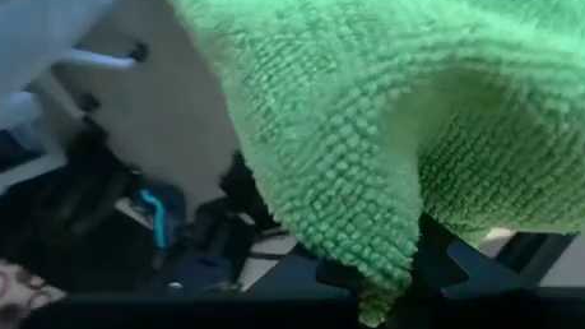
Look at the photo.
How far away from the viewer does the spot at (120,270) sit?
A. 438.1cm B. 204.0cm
B. 204.0cm
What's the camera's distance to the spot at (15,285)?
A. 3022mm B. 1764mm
B. 1764mm
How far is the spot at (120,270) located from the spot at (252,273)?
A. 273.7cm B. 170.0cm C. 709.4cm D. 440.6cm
B. 170.0cm
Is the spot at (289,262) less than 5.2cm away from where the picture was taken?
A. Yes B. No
B. No
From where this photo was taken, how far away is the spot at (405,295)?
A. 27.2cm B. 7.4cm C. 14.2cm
B. 7.4cm
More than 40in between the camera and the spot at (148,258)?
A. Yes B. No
A. Yes
